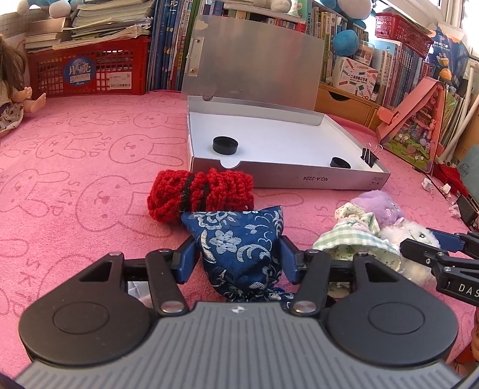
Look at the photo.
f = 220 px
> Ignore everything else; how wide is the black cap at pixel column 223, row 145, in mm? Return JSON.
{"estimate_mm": 32}
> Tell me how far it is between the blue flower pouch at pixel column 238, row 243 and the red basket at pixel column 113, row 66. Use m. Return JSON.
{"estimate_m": 0.518}
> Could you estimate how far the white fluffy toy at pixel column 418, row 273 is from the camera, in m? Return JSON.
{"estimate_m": 0.154}
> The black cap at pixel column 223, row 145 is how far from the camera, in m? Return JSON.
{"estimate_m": 0.293}
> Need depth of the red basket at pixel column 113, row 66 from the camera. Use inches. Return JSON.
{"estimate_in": 16.2}
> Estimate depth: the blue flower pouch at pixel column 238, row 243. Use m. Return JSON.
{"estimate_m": 0.132}
